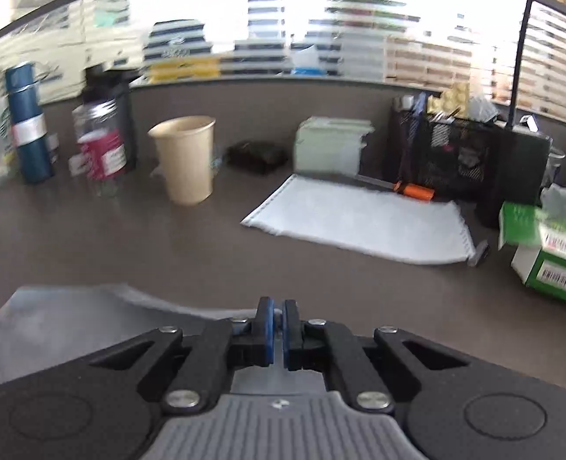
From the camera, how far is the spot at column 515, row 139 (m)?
Roughly 0.278 meters

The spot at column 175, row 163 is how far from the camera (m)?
Roughly 0.362 meters

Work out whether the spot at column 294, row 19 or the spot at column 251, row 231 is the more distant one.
The spot at column 294, row 19

